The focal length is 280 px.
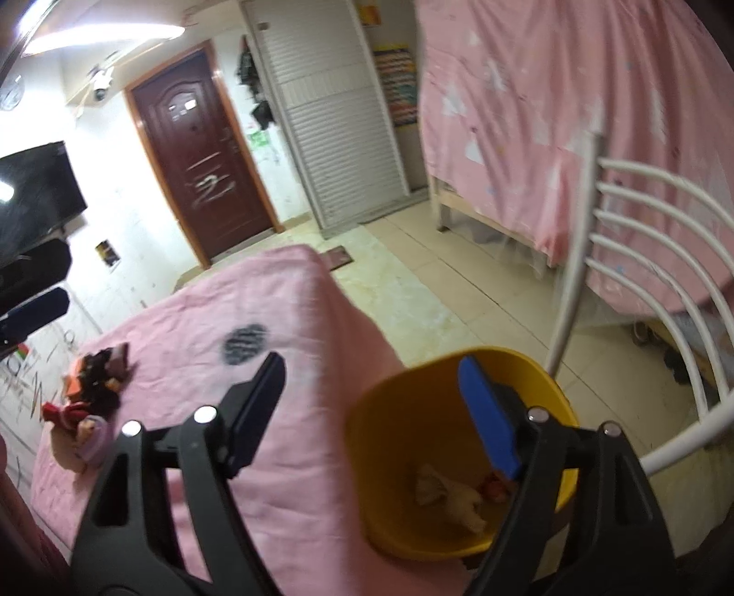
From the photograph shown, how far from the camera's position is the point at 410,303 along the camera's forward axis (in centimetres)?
134.7

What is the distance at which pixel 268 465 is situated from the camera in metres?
0.136

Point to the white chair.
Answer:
[580,237]

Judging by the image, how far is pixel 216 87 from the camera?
174.1 cm

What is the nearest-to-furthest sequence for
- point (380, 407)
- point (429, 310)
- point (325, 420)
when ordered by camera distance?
point (325, 420) < point (380, 407) < point (429, 310)

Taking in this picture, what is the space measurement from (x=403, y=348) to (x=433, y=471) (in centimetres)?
79.5

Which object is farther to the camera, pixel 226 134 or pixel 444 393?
pixel 226 134

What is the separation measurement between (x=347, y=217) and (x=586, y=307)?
173.9 cm

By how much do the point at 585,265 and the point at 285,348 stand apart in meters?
0.395

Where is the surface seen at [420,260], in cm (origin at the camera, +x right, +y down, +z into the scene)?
(28.3, -16.5, 160.5)

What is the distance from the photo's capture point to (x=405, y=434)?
339 mm

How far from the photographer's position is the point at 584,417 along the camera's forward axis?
66.8cm

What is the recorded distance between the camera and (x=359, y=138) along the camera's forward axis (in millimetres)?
1825

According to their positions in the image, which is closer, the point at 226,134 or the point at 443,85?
the point at 443,85

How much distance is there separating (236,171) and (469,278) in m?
2.169

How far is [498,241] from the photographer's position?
1.452 metres

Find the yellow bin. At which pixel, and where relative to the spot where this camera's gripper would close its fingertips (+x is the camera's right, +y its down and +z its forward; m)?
(367,412), offset (-0.006, 0.094, 0.148)

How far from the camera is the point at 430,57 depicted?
111.0 cm

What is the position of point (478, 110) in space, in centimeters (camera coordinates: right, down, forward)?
(47.4, -79.6, 100.7)
